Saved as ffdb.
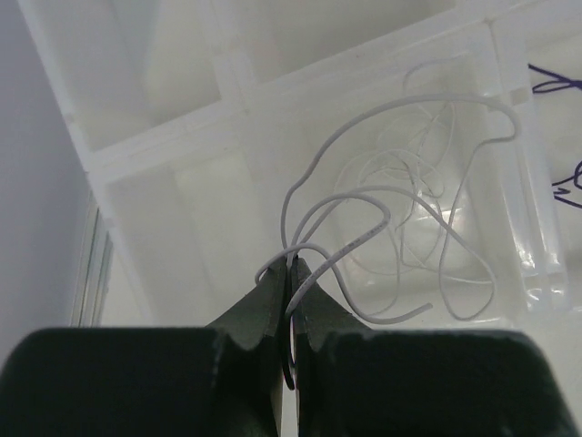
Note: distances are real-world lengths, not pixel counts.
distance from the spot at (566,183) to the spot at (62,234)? Just about 437 mm.
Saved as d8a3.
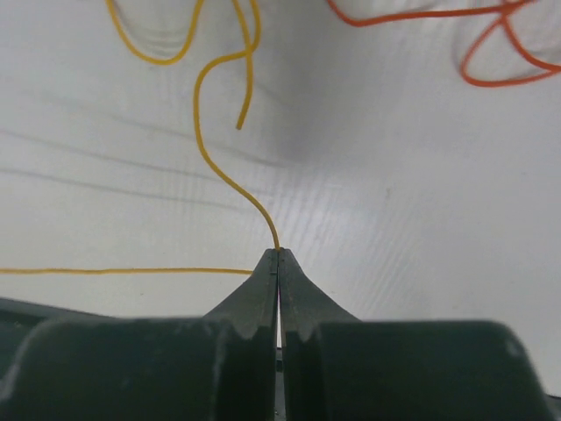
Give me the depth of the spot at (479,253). It's roughly 184 mm from the lens.
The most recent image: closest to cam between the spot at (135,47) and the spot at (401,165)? It looks like the spot at (135,47) is nearer.
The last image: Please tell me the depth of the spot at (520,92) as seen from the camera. The spot at (520,92) sits about 127 mm away.
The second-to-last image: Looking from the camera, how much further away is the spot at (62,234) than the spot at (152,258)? Roughly 116 mm.
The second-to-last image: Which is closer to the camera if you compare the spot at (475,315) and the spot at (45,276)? Should be the spot at (475,315).
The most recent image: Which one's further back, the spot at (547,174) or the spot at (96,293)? I think the spot at (96,293).
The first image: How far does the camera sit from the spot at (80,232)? I'd estimate 376 mm.
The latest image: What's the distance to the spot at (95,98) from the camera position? 146 mm or so.
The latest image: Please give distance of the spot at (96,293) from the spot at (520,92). About 273 mm.
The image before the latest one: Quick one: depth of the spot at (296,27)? Maybe 238 mm.
